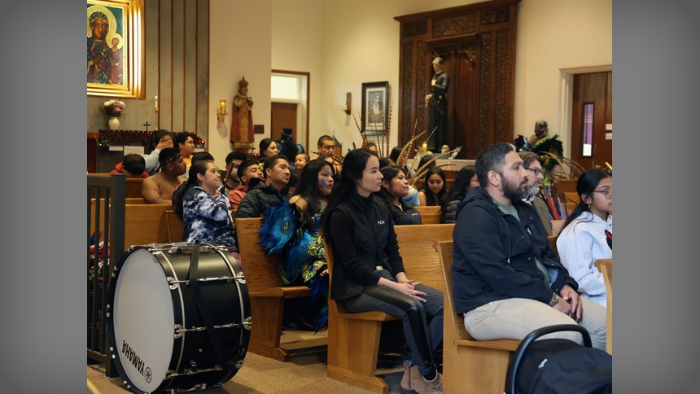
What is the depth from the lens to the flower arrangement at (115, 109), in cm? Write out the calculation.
Edges: (101, 108), (124, 108)
Real span across the view ≈ 33.0 cm
Span in the image = 124 - 101 = 23 px
Focal length ≈ 740 px
Distance = focal length * real span / span in the image = 740 * 33.0 / 23 = 1061.7 cm
